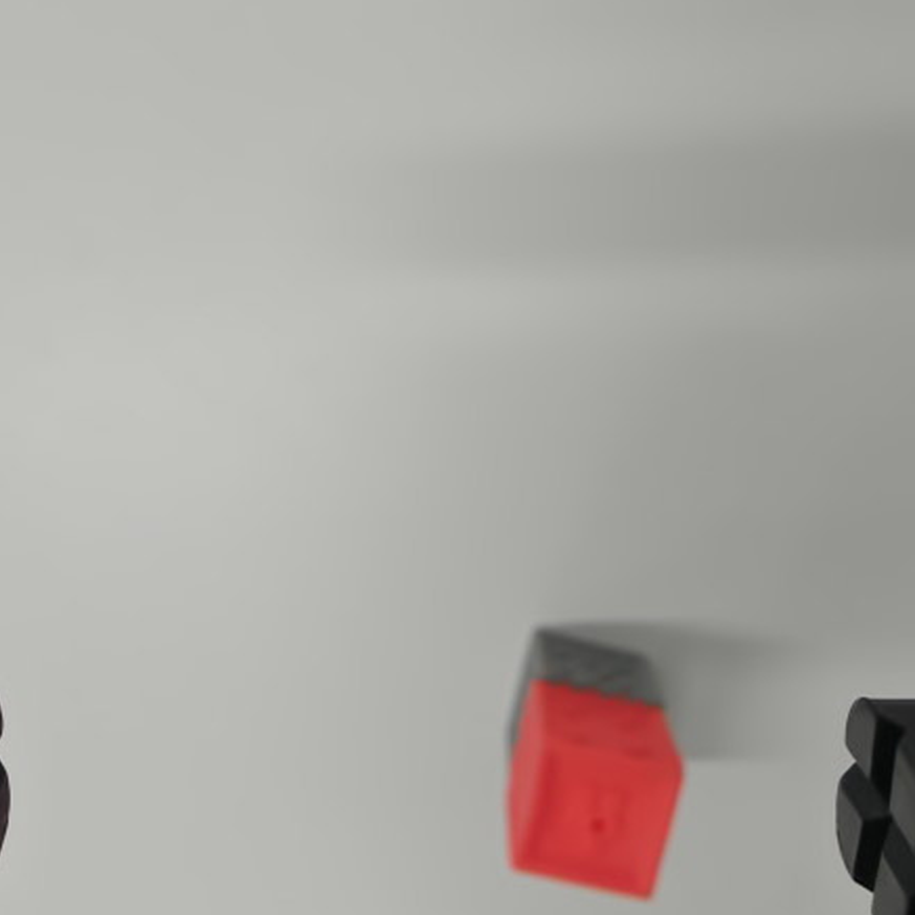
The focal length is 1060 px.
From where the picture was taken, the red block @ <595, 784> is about 38.9 centimeters away.
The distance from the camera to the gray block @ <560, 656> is 46.6 centimeters.
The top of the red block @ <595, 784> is 10.6 centimeters above the tabletop.
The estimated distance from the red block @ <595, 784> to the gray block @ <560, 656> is 8.4 centimeters.
